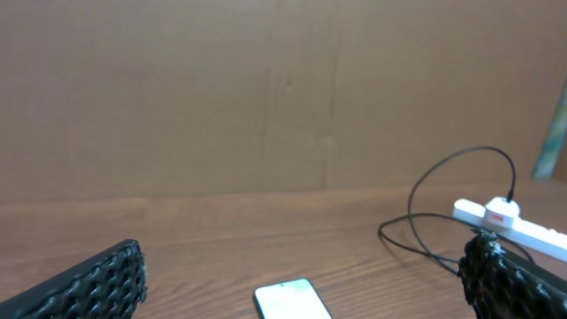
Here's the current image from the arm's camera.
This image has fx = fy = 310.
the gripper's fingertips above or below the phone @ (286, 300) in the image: above
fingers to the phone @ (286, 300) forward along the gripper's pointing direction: 18.4 centimetres
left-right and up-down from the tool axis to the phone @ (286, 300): 0.9 centimetres to the left, 25.9 centimetres down
